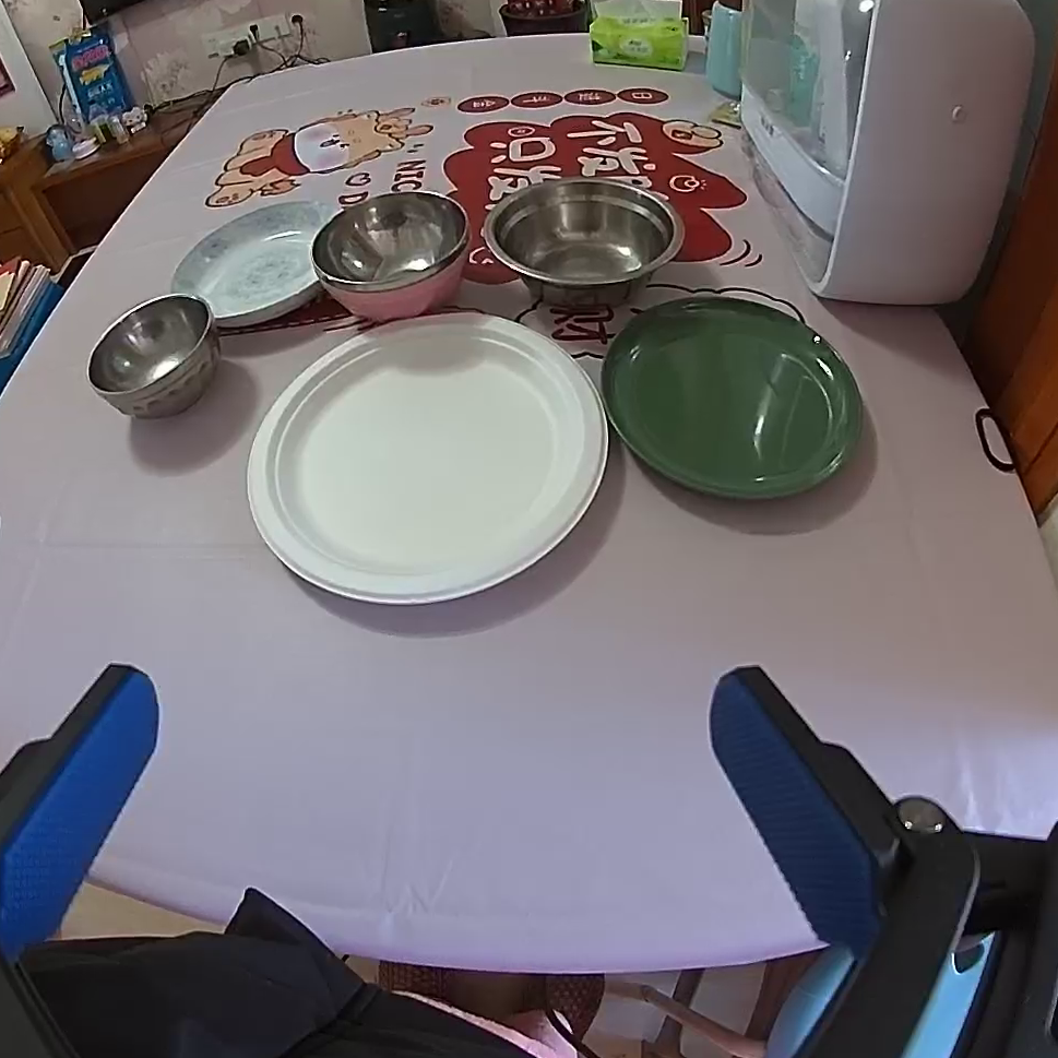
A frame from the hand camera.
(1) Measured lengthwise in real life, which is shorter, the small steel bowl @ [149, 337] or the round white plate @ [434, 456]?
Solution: the small steel bowl
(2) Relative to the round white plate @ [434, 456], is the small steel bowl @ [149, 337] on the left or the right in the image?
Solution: left
